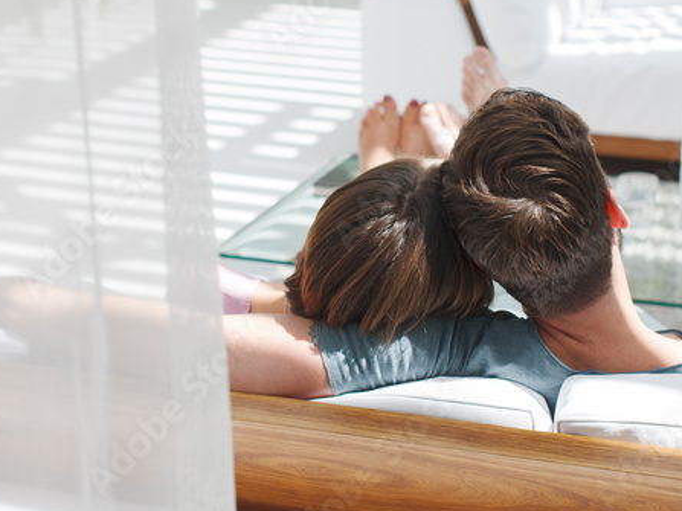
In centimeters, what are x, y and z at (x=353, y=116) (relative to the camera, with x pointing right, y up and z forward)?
(4, 44, 448)

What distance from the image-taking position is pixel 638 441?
4.57 feet

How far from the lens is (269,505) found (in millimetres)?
1363

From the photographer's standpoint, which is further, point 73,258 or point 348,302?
point 348,302

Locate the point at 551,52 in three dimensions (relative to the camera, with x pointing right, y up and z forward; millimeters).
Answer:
(551, 533, 3770)

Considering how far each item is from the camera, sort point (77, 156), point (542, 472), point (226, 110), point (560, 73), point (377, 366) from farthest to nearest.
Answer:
point (226, 110), point (560, 73), point (377, 366), point (542, 472), point (77, 156)

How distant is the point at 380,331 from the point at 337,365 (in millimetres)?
63

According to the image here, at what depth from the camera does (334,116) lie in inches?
176

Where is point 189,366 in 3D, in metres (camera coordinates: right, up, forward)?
(-0.09, -0.07, 0.84)

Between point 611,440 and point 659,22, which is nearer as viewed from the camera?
point 611,440

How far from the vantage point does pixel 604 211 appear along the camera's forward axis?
1653 millimetres

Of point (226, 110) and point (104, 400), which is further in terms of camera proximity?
point (226, 110)

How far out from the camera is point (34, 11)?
2.61 feet

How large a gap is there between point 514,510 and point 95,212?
0.62 meters

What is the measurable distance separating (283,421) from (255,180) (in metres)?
2.59

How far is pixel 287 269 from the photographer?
274 cm

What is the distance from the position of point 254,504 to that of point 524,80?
2545mm

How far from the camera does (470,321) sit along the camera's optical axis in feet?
5.50

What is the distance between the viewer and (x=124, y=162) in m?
0.81

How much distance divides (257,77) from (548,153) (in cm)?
331

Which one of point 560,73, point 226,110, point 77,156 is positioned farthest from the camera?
point 226,110

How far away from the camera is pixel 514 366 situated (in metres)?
1.64

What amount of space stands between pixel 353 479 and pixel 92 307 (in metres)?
0.55
